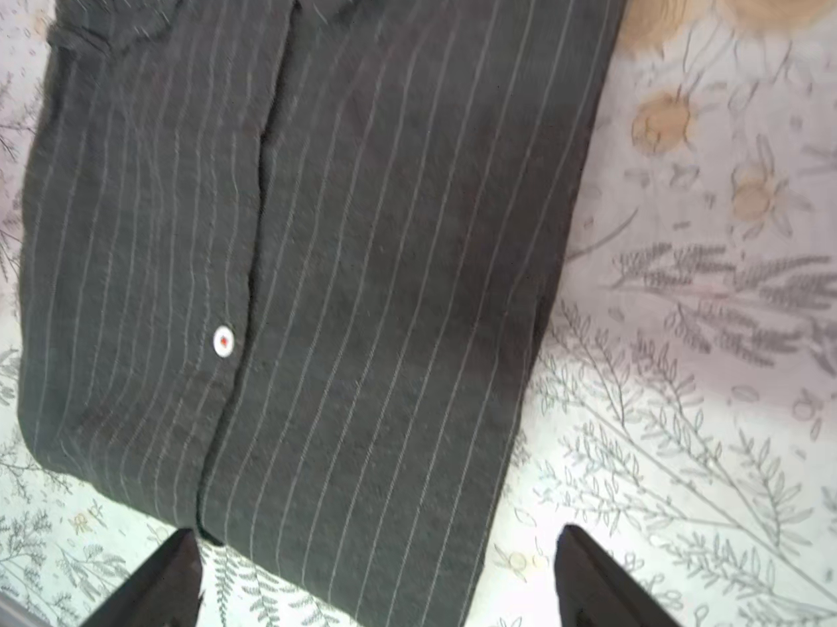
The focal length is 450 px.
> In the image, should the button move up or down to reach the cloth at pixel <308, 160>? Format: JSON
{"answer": "up"}
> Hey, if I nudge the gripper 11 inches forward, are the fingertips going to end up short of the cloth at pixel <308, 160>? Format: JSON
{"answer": false}
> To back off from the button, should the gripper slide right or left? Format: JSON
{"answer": "right"}
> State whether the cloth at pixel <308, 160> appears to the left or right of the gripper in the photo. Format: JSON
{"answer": "left"}
